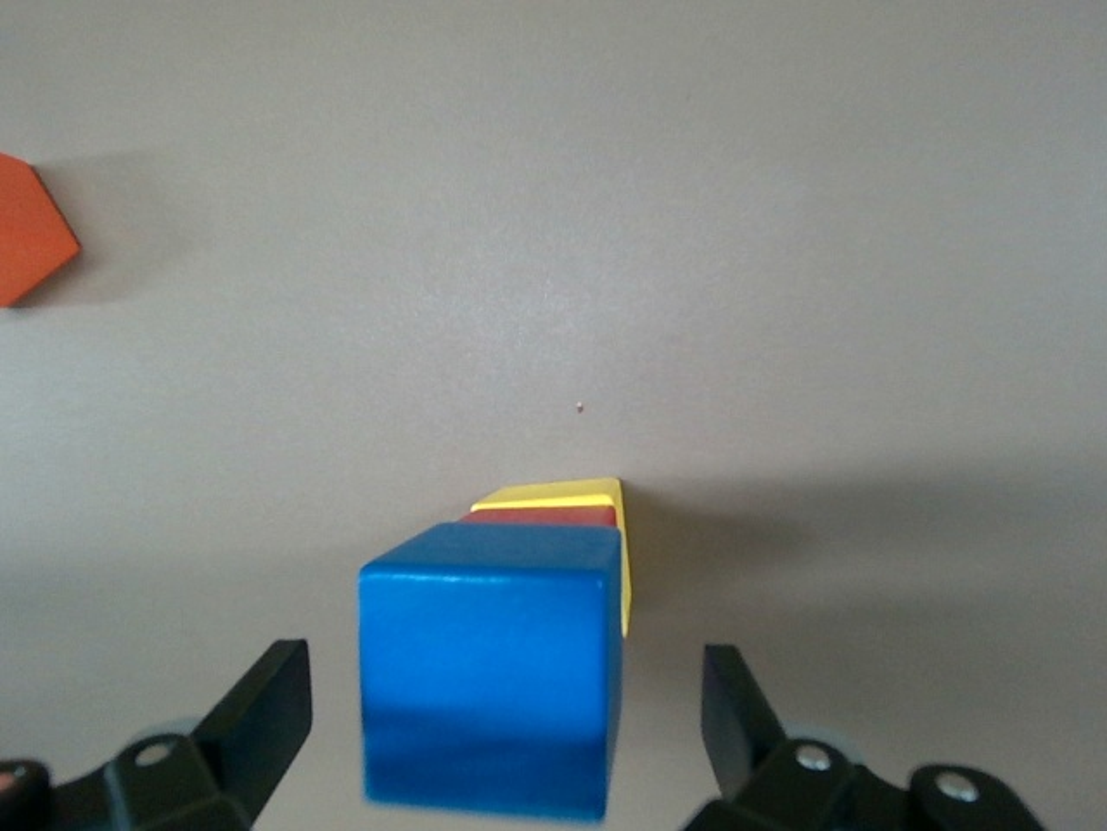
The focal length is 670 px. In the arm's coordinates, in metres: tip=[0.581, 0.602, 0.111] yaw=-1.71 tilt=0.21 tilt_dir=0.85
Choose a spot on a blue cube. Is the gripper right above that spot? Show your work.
Blue cube: pixel (490, 665)
Spot straight below the gripper: (513, 662)
Offset right in the picture ≈ 0.006 m (measured parallel to the ground, though from here the point appears left of the landing spot)
Offset up in the picture ≈ 0.015 m
Picture right, in the arm's axes = (cos(yaw), sin(yaw)) = (cos(-1.71), sin(-1.71)) = (-0.139, -0.990)
Picture up, in the arm's axes = (-sin(yaw), cos(yaw)) = (0.990, -0.139)
Move = offset right * picture right + offset up * picture up = 0.006 * (-0.139, -0.990) + 0.015 * (0.990, -0.139) = (0.014, -0.008) m
Target = tip + move = (0.581, 0.602) + (0.014, -0.008) = (0.595, 0.594) m
Length of the move = sqrt(0.014^2 + (-0.008)^2) = 0.016 m
Lined up (within 0.02 m)? 0.016 < 0.02, so yes
